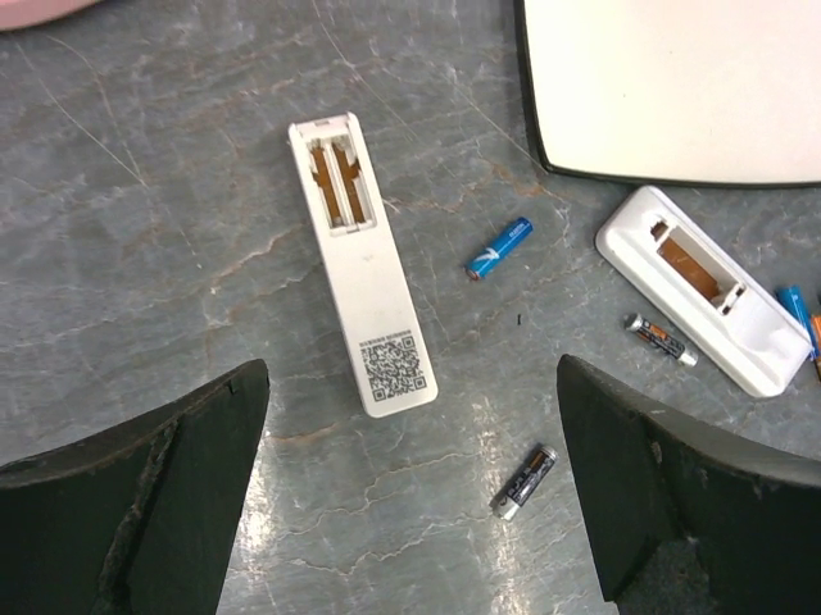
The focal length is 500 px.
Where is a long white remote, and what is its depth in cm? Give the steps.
Location: (359, 263)
Edge pixels: (322, 119), (403, 409)
Apparent size = √((403 − 322)² + (409 − 119)²) = 301 px
True size ≈ 14.7 cm
Distance from the camera = focal length × true size / apparent size = 500 × 14.7 / 301 = 24.4 cm
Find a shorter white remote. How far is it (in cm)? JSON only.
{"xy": [706, 288], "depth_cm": 27.4}
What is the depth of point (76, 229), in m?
0.241
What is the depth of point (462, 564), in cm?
24.5
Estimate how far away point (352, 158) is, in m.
0.248
